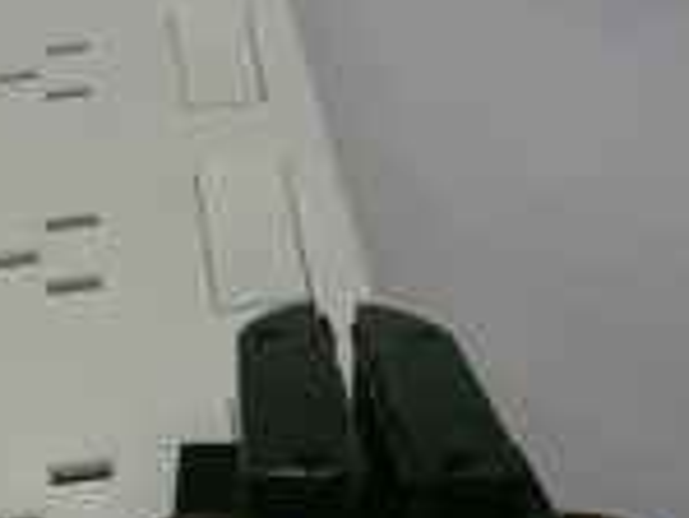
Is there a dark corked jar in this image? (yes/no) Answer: no
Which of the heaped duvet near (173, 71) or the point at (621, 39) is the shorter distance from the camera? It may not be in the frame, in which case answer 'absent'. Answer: absent
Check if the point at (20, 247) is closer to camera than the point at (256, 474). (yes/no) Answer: no
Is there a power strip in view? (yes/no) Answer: yes
